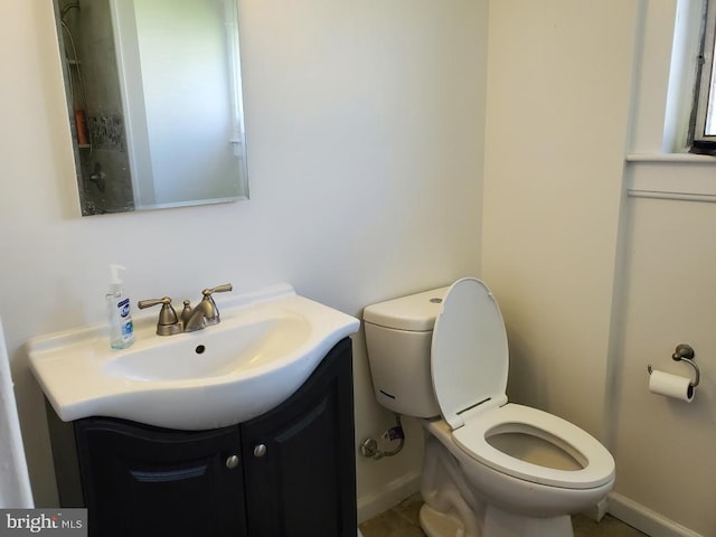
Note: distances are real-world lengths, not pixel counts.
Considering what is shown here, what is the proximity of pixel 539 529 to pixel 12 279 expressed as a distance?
1499 millimetres

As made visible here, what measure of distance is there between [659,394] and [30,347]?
5.62 feet

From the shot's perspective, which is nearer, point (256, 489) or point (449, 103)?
point (256, 489)

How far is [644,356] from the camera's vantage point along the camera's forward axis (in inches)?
69.6

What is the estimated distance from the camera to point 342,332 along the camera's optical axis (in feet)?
4.48

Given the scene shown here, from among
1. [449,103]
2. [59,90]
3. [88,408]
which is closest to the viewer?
[88,408]

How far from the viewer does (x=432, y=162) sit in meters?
1.92

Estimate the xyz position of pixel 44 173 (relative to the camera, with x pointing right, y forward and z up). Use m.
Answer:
(-0.69, 1.23, 0.21)

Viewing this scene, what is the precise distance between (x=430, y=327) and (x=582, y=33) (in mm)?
1023

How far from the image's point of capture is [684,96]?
5.36 feet

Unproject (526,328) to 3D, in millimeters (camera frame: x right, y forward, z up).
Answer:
(624, 2066, -222)

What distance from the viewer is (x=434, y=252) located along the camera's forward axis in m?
2.00

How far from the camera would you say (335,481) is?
4.76ft

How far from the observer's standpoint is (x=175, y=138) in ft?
4.57

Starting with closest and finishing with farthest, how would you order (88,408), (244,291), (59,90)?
1. (88,408)
2. (59,90)
3. (244,291)

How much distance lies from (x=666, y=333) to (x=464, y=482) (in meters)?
0.77

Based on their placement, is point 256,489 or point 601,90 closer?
point 256,489

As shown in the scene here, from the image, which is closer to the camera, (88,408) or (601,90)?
(88,408)

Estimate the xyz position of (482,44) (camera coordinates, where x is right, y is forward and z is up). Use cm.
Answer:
(44, 198, 80)

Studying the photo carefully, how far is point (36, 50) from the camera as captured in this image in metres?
1.18

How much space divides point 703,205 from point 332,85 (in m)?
1.11

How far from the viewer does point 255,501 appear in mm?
1253

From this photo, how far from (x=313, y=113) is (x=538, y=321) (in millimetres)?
1088
